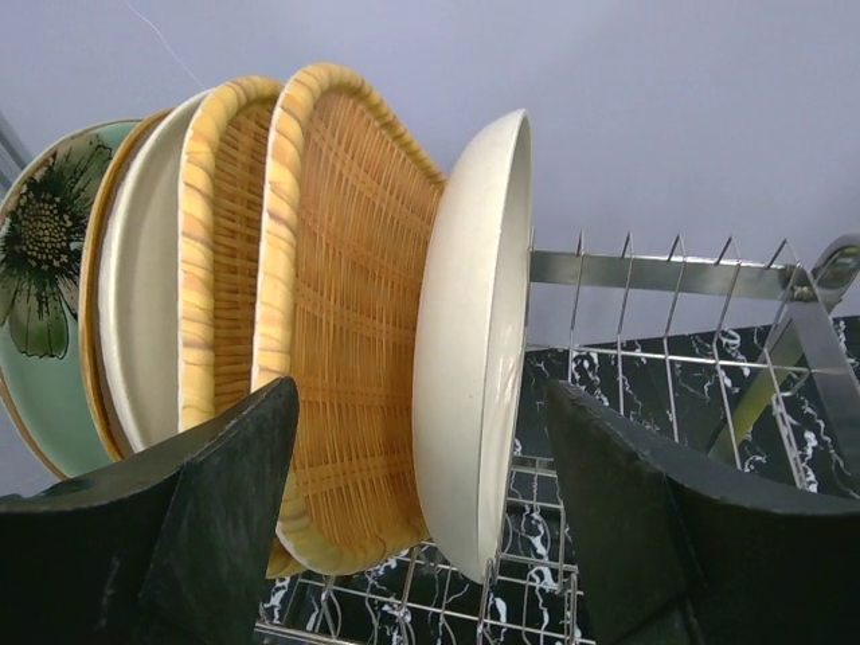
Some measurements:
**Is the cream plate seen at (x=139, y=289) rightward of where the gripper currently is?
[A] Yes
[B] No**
[B] No

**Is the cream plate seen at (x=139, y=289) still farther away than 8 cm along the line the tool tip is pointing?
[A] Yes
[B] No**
[B] No

